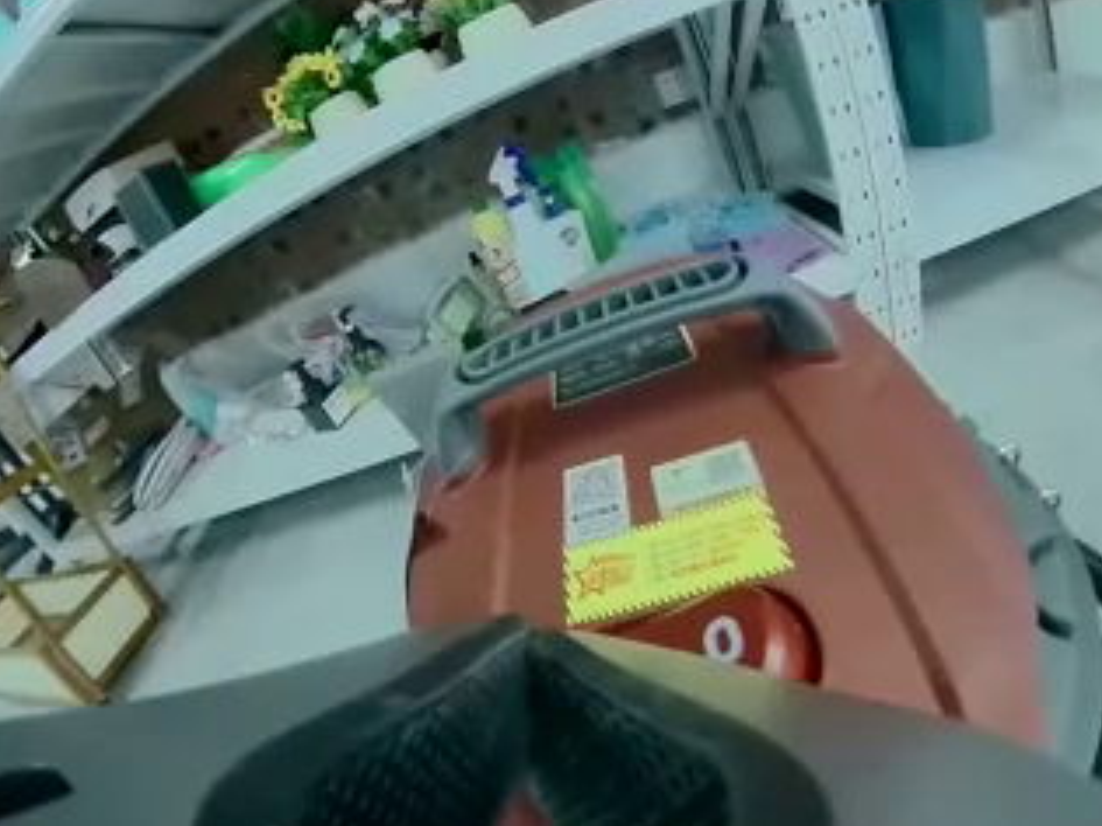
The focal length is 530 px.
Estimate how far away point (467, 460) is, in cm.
19.6
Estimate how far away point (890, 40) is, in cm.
77.9
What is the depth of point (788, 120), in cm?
112.2
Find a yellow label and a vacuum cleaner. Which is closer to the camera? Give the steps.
Yellow label: at (711, 547), depth ≈ 13.8 cm
Vacuum cleaner: at (711, 393), depth ≈ 18.4 cm
Comparison: 13.8 < 18.4
Answer: yellow label
